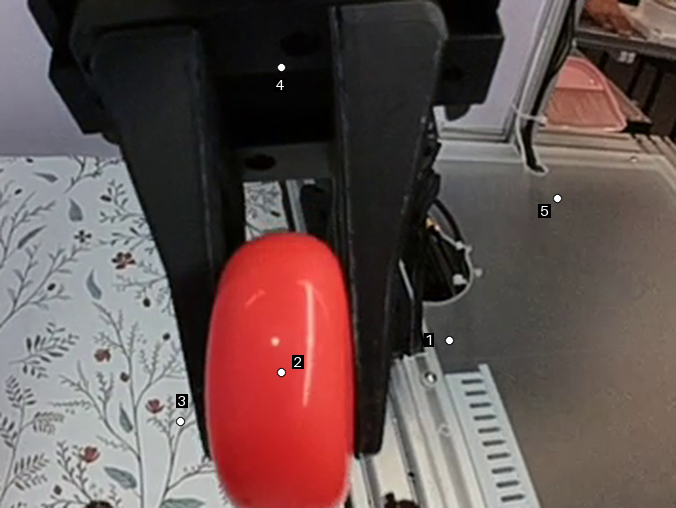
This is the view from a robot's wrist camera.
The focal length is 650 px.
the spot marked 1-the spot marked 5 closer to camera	the spot marked 1
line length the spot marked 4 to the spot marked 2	6.5 centimetres
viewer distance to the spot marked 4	12.4 centimetres
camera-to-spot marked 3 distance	40.9 centimetres
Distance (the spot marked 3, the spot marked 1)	21.9 centimetres
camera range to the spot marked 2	8.7 centimetres
